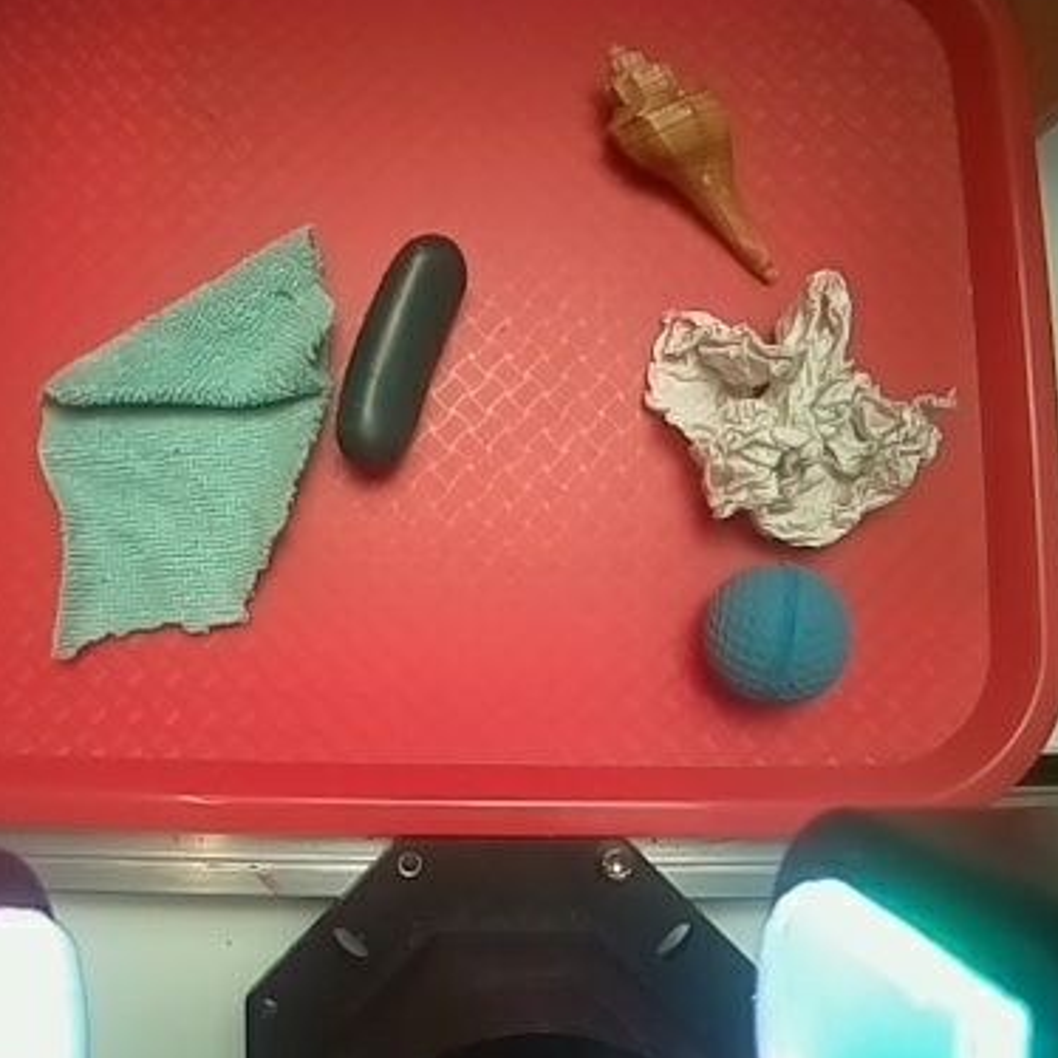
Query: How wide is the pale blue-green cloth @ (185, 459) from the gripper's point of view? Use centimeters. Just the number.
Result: 8.3
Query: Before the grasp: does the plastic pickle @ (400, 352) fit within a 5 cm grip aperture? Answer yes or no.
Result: yes
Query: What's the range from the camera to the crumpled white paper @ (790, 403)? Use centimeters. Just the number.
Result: 25.5
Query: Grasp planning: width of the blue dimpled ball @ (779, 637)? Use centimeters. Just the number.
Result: 3.8
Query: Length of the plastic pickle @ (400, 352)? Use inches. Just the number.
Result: 2.7
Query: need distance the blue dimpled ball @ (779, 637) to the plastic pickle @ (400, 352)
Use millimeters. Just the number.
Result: 127
